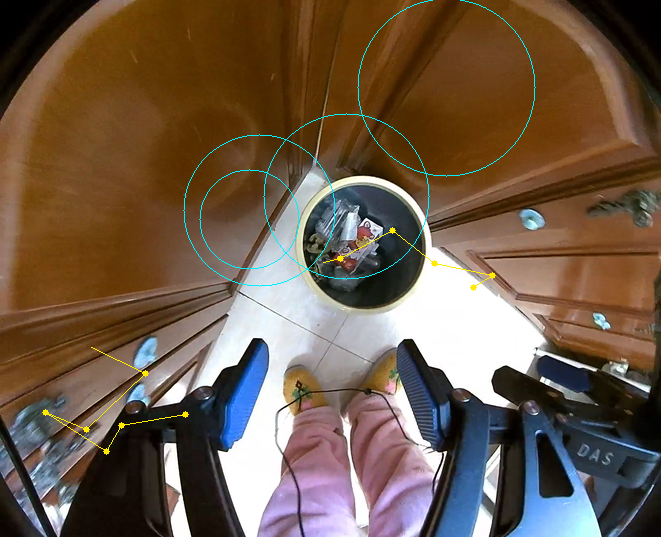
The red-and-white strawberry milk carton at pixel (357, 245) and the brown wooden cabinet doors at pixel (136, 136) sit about 51.1cm from each other.
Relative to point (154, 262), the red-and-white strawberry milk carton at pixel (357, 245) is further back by 40.4cm.
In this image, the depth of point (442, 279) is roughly 68.5cm.
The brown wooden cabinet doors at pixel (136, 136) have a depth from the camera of 8.0cm.
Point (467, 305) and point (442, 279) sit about 13.0cm from each other.
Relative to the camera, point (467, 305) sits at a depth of 70.1cm.
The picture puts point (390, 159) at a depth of 38.7cm.
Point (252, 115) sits 17.7cm from the camera.
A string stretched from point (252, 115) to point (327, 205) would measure 31.8cm.
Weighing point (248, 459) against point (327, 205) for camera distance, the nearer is point (327, 205).
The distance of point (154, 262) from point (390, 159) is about 37.8cm.
